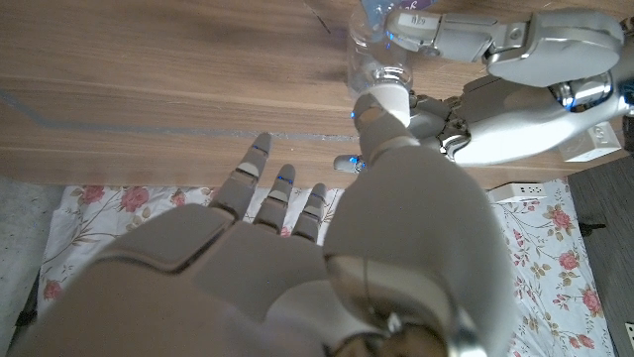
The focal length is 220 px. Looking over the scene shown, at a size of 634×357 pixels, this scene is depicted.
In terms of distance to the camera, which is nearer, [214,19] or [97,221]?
[214,19]

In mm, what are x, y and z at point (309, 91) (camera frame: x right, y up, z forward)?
(-16, 118, 299)

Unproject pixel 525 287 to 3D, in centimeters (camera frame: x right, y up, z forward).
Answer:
(67.6, -30.8, 72.7)

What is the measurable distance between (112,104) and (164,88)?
3.39 inches

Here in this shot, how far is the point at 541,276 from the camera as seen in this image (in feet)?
2.433

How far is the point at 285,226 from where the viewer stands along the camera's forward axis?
60.9 cm

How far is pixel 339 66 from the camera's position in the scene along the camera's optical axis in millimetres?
266

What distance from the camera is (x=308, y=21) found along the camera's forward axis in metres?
0.215

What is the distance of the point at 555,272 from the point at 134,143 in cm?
122.5

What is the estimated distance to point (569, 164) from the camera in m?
0.629

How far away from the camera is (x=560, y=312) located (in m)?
0.716

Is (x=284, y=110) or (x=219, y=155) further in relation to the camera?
(x=219, y=155)

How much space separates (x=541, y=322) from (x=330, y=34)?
1004mm

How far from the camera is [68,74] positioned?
9.82 inches

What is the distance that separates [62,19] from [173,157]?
0.838ft

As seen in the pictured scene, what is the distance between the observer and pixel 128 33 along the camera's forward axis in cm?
21.3

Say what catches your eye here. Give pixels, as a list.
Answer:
- small clear medicine bottle (373, 52)
- white cap (382, 99)

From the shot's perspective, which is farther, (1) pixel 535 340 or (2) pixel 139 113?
(1) pixel 535 340
